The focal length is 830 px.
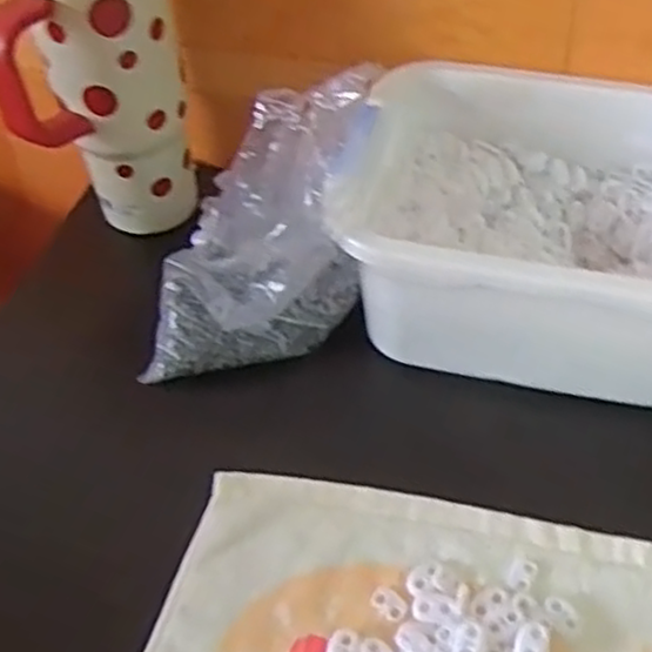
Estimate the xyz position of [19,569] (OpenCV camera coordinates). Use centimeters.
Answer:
(-21.9, 17.4, 63.7)

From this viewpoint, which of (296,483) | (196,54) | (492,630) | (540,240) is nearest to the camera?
(492,630)

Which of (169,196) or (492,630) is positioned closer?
(492,630)

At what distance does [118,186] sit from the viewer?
59.7 cm

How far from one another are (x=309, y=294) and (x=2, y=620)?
338 mm

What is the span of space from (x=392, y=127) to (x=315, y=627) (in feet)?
1.037

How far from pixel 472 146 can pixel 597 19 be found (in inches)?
4.53

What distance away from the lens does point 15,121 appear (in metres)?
0.512

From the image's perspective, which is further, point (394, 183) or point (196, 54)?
point (196, 54)

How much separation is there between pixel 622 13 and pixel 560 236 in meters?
0.147

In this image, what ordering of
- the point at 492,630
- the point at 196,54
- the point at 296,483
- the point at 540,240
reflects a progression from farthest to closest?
the point at 196,54
the point at 540,240
the point at 296,483
the point at 492,630

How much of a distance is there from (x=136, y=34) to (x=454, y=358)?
282mm

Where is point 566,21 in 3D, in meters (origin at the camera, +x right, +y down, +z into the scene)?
(0.155, -0.196, 0.512)

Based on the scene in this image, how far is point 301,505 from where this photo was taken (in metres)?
0.471

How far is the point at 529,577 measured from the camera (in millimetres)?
434

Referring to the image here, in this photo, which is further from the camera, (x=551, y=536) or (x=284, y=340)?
(x=284, y=340)

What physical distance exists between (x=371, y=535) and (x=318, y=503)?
0.116 ft

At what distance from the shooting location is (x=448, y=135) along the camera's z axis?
57.2cm

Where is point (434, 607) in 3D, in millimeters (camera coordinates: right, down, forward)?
(55, 140, 423)

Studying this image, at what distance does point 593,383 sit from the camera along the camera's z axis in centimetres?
50.4

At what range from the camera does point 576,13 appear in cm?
50.5

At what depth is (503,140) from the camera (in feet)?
1.881

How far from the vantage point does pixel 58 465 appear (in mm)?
631
